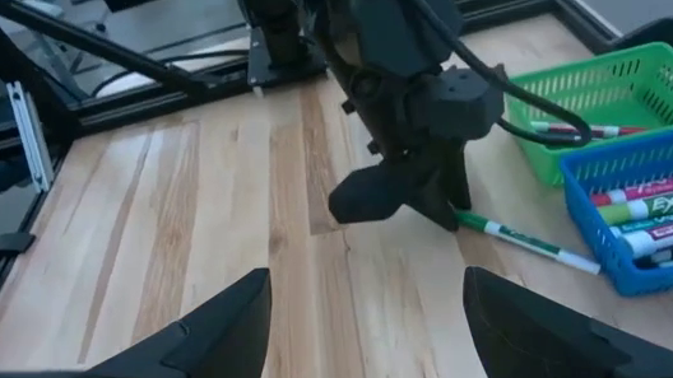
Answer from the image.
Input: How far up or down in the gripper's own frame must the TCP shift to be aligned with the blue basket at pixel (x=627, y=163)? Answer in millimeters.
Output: 24mm down
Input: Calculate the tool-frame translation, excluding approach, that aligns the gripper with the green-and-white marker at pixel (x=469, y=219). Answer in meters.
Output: 0.116m right, 0.082m down
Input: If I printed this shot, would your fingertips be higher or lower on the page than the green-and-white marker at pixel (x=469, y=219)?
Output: lower
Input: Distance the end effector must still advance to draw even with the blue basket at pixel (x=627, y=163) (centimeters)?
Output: about 22.6cm
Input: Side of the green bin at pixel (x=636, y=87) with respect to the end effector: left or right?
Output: right
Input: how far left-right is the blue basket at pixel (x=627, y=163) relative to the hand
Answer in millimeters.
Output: 229mm right
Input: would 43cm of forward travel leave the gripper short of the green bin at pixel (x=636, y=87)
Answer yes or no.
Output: no
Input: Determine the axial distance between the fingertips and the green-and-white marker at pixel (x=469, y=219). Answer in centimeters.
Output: about 25.0cm
